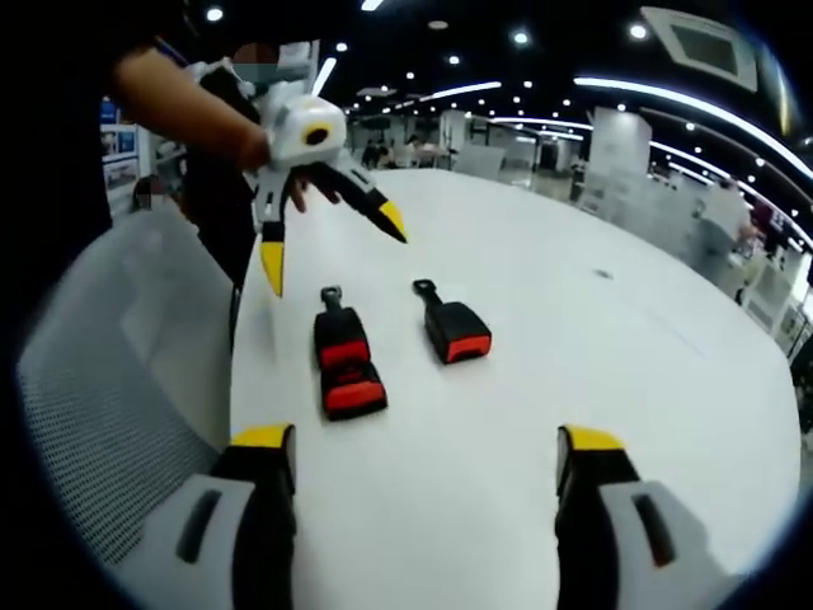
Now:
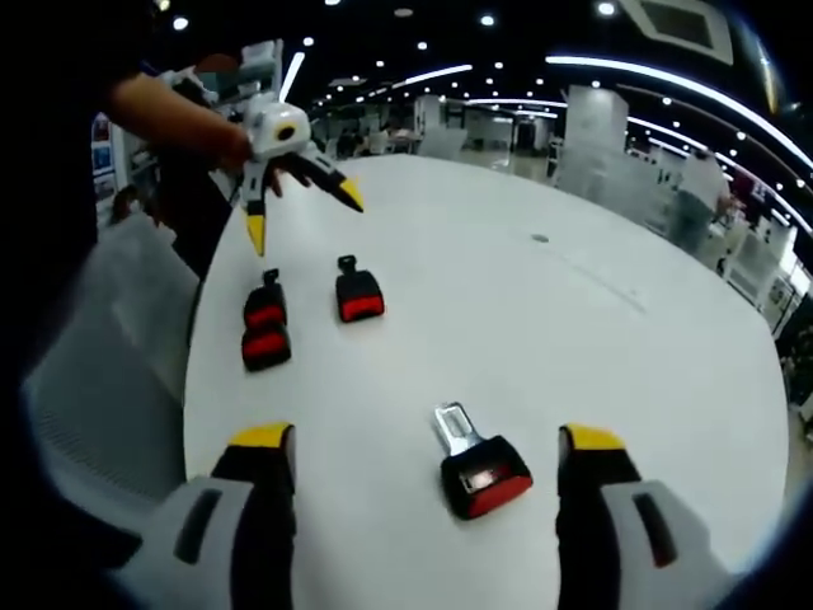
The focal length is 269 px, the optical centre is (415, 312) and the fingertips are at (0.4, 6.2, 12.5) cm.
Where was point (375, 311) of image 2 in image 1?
[479, 352]
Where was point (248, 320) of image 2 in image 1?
[321, 358]
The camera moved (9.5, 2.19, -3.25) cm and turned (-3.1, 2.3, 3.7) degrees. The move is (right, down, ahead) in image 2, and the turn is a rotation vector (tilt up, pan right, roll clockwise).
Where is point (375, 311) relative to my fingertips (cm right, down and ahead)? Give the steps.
Same point in image 1: (479, 352)
Lens distortion: small
Corrected for the turn = (479, 352) rotated by (3.1, -2.3, -3.7) degrees = (469, 333)
Shift in x = 469 − 375 = 94 px
Pixels from centre = 469 − 415 = 54 px
Depth = (focal length × move right − pixels from centre × move ahead) ÷ shift = (269 × 9.5 − 54 × (-3.25)) ÷ 94 = (2555.5 − (-175.5)) ÷ 94 = 2731 ÷ 94 = 29.1 cm
Right of the camera = (x − centre x) × depth ÷ focal length = (375 − 415) × 29.1 ÷ 269 = -4.3 cm
Down from the camera = (y − centre y) × depth ÷ focal length = (311 − 312) × 29.1 ÷ 269 = -0.1 cm
Offset = (right, down, depth) − fingertips = (-4.3, -0.1, 29.1) − (0.4, 6.2, 12.5) = (-4.7, -6.3, 16.6) cm
Would closing now pinch that exact spot? no
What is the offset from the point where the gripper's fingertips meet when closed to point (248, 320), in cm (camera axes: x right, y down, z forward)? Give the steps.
Same point in image 1: (321, 358)
Lens distortion: too large to triangulate
Estimated depth ≈ 25.4 cm
Right of the camera ≈ -18.3 cm
Down from the camera ≈ 0.9 cm
Offset = (right, down, depth) − fingertips = (-18.3, 0.9, 25.4) − (0.4, 6.2, 12.5) = (-18.7, -5.3, 12.9) cm
Would closing now pinch that exact spot? no
